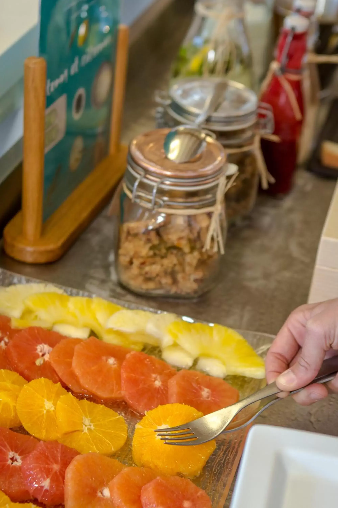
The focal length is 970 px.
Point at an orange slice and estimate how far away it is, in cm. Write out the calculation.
Location: (167, 452)
Endpoints: (141, 420), (200, 470)
Size in pixels = sqrt((200 - 141)^2 + (470 - 420)^2) = 77 px
True size: about 6.5 cm
Distance = focal length * true size / size in pixels = 970 * 6.5 / 77 = 81.9 cm
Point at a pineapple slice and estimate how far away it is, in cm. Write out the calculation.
Location: (219, 347)
Endpoints: (169, 324), (264, 368)
Size in pixels = sqrt((264 - 169)^2 + (368 - 324)^2) = 105 px
True size: about 9.9 cm
Distance = focal length * true size / size in pixels = 970 * 9.9 / 105 = 91.5 cm
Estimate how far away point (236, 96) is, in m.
1.090
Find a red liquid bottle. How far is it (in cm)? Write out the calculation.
Location: (286, 103)
Endpoints: (278, 193), (294, 13)
Size in pixels = sqrt((294 - 278)^2 + (193 - 13)^2) = 181 px
True size: about 21.2 cm
Distance = focal length * true size / size in pixels = 970 * 21.2 / 181 = 113.6 cm
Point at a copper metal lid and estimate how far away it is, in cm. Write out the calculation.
Location: (169, 169)
Endpoints: (129, 149), (222, 165)
Size in pixels = sqrt((222 - 129)^2 + (165 - 149)^2) = 94 px
True size: about 9.2 cm
Distance = focal length * true size / size in pixels = 970 * 9.2 / 94 = 94.9 cm
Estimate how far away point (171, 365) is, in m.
0.904
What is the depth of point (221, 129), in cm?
104.5
